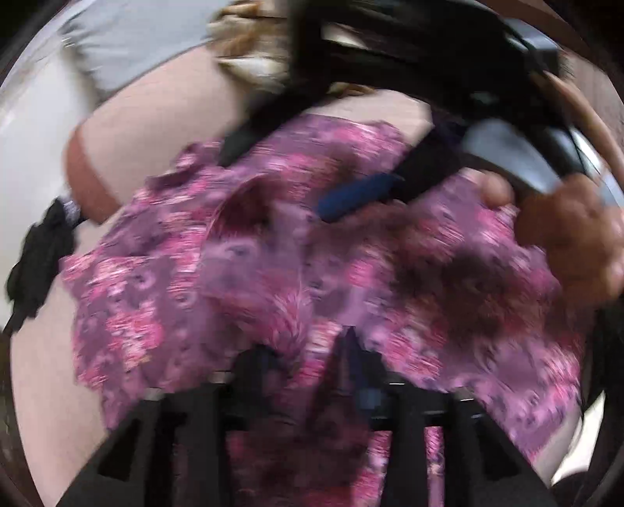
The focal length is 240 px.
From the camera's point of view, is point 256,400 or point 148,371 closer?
point 256,400

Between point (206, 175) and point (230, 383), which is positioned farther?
point (206, 175)

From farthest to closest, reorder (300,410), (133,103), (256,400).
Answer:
(133,103) > (300,410) > (256,400)

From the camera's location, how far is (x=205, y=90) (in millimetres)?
341

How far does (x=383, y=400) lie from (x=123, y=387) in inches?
8.12

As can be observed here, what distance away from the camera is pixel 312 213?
0.177 metres

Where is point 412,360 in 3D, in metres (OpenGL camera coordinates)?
(0.066, -0.059, -0.134)

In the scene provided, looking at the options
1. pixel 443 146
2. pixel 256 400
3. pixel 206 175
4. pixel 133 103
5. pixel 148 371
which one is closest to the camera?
pixel 256 400

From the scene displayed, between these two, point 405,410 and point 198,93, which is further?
point 198,93

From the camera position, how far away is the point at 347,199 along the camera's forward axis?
0.469 feet

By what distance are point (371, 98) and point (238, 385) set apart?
1.587 feet

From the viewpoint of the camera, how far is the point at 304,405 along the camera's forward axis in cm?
11.9

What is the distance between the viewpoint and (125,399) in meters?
0.133

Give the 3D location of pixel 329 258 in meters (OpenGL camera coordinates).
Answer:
(0.015, 0.006, -0.169)

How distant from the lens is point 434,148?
10.0 centimetres

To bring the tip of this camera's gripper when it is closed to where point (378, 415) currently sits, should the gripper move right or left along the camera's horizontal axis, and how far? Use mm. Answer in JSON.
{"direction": "right", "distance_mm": 23}

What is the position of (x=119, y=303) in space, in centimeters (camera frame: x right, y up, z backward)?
(-19.3, -3.7, -18.7)

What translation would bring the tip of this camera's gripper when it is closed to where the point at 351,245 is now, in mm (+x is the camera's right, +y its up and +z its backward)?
(33, 51, -42)

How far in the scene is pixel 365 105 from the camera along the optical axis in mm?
342

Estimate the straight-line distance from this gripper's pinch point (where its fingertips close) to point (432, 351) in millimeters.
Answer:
84

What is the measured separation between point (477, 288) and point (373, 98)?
0.393m

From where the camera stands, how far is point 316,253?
17.0 centimetres

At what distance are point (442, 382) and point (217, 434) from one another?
13.5 cm

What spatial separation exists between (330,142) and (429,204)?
0.387 ft

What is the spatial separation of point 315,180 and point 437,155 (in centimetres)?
11.3

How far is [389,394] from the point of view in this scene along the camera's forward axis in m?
0.068

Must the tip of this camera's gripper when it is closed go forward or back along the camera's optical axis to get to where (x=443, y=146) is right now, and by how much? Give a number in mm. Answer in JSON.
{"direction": "back", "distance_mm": 35}
